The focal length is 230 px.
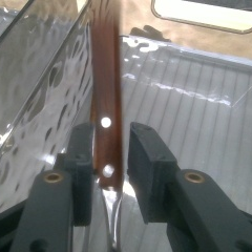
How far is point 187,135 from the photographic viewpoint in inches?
7.65

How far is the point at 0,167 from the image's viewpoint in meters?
0.105

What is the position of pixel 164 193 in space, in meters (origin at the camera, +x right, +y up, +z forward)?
(0.012, -0.022, 0.078)

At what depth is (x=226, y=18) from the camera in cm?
19.6

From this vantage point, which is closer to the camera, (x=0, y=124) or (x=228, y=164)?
(x=0, y=124)

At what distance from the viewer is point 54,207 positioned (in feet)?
0.181

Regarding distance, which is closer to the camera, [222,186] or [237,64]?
[222,186]

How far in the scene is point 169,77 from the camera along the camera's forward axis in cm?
22.0

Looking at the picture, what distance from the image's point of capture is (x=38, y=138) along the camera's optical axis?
13.5cm

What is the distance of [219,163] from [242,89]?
2.95 inches

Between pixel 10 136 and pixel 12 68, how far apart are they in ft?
0.222

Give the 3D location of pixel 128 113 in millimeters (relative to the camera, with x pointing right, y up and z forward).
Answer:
(1, 10, 200)

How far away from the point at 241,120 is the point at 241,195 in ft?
0.207

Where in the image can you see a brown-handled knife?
(107, 79)

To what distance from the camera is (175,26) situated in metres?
0.215

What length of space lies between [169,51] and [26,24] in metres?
0.138

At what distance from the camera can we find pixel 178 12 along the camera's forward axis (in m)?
0.202

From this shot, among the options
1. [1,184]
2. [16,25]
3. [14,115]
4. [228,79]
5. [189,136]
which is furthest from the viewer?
[228,79]
